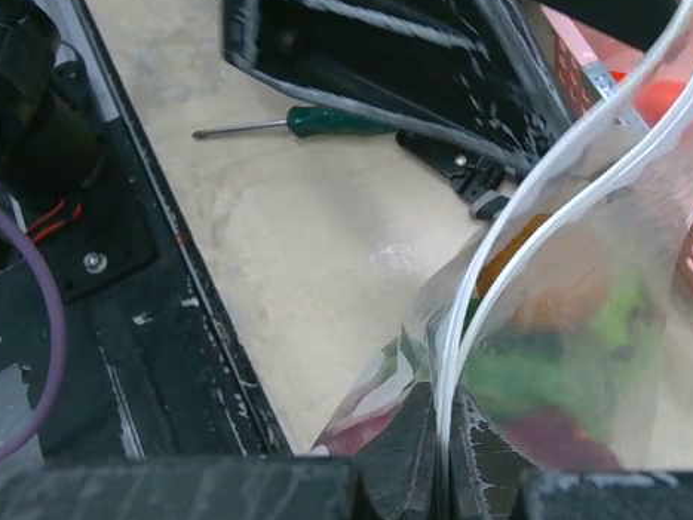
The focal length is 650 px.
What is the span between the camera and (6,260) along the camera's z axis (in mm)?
461

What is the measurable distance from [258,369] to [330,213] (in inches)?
4.22

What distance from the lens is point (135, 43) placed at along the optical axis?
1.757ft

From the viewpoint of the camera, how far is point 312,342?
1.281ft

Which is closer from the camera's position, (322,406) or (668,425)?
(668,425)

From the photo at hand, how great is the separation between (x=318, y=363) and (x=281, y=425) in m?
0.040

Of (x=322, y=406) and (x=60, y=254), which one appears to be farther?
(x=60, y=254)

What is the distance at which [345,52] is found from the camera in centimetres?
15.6

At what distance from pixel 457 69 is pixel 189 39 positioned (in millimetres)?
429

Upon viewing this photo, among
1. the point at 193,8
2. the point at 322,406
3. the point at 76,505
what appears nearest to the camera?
the point at 76,505

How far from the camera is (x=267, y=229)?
0.431 meters

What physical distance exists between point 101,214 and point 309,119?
0.151m

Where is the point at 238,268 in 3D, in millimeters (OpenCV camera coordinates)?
(-66, 5, 425)

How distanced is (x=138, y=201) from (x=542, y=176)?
0.378 m

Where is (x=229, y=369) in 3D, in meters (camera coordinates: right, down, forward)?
(-0.066, 0.063, 0.393)

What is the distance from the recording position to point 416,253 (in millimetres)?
397

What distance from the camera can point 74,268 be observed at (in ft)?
1.445

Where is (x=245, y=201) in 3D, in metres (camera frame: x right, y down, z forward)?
(-0.065, -0.039, 0.445)

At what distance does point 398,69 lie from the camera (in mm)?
151

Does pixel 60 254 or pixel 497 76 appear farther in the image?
pixel 60 254

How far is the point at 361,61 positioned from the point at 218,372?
0.273 metres

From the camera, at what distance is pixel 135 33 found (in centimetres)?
54.0

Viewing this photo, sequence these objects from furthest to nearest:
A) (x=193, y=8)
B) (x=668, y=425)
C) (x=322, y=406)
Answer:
(x=193, y=8), (x=322, y=406), (x=668, y=425)
